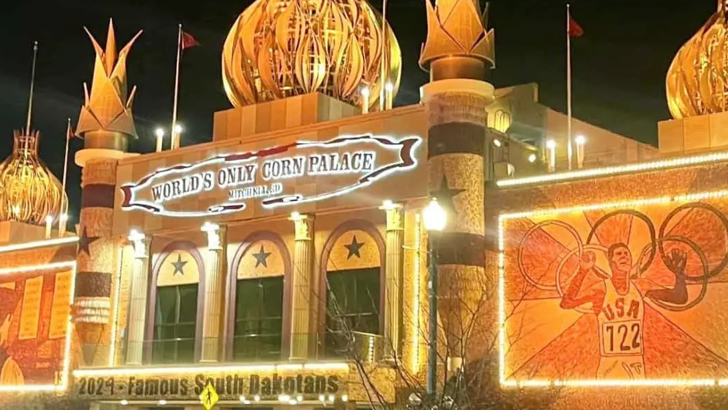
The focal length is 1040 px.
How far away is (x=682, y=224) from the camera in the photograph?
28748 mm

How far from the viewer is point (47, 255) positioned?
4439cm

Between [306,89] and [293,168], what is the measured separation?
352 cm

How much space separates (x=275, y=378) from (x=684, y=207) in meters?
13.8

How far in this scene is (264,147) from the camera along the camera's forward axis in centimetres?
3720

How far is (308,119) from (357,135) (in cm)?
279

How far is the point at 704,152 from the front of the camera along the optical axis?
98.6ft

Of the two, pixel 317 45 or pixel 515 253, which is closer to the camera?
pixel 515 253

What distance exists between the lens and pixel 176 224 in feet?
128

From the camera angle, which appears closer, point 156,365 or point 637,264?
point 637,264

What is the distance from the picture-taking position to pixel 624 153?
167ft

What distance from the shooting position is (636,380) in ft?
93.9

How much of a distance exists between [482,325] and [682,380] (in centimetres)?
612

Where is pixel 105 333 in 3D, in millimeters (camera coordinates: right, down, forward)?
(-10064, 5019, 40412)

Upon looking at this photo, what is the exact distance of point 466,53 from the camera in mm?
33075

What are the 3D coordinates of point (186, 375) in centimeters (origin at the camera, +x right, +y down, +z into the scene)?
(-608, 585, 3553)

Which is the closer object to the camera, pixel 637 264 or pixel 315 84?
pixel 637 264

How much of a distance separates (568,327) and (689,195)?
5079mm

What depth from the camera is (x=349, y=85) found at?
127 ft

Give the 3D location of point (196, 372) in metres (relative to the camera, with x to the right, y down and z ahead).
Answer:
(-5.71, 5.70, 35.28)

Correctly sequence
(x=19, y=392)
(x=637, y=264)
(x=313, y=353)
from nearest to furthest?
(x=637, y=264) < (x=313, y=353) < (x=19, y=392)

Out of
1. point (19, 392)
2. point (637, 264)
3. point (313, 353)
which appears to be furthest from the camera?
point (19, 392)

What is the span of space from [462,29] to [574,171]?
6.01 metres
